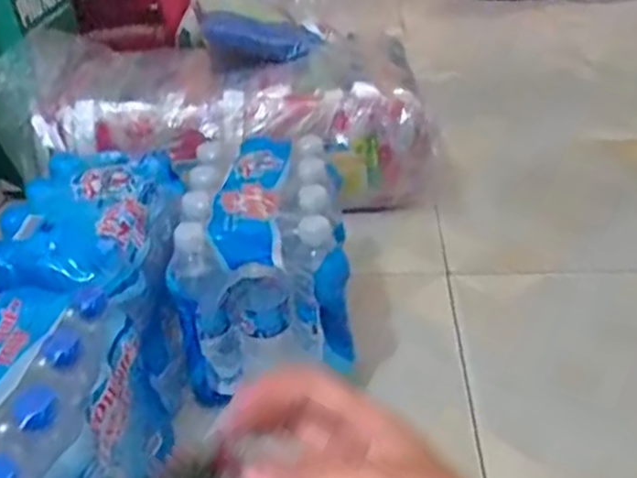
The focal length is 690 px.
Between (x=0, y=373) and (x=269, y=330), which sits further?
(x=269, y=330)

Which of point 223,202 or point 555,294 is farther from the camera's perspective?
point 555,294

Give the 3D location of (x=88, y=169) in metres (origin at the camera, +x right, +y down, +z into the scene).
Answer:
(-0.268, -0.081, 0.786)

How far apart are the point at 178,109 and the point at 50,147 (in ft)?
0.69

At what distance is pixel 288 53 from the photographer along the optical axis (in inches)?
43.07

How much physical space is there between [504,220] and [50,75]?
754mm

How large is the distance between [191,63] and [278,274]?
0.71m

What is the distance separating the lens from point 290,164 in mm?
794

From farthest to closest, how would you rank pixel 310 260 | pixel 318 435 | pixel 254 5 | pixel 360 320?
pixel 254 5 > pixel 360 320 > pixel 310 260 > pixel 318 435

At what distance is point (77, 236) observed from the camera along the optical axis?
0.67 m

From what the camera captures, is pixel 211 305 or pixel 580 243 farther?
pixel 580 243

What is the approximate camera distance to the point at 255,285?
687 millimetres

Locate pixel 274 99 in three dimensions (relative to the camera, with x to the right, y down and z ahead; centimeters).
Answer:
(-6.6, -20.8, 102.0)

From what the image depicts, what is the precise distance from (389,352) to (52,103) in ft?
2.00

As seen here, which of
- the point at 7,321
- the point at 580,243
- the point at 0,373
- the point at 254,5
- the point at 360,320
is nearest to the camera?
the point at 0,373

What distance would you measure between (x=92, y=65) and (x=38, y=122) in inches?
6.93

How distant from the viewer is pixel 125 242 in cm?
69.5

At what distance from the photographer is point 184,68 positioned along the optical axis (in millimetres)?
1278

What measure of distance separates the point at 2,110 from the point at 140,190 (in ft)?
1.58

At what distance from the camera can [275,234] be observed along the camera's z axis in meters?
0.67

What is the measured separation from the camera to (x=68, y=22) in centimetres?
117.6

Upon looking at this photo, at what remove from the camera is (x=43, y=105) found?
1.01 metres

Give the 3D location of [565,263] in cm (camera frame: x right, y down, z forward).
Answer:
(37.5, 3.7, 106.6)
